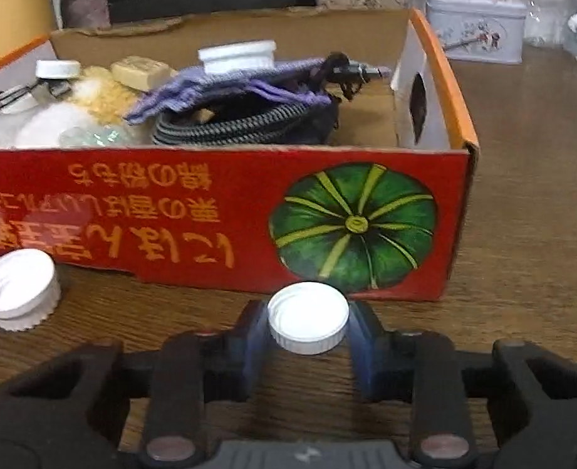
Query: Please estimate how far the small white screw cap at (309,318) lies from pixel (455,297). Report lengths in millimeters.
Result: around 81mm
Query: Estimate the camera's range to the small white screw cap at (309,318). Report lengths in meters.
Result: around 0.135m
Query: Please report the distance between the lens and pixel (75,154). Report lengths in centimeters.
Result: around 15.8cm
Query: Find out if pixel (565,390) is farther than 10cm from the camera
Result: no
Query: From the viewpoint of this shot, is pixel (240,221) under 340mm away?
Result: yes
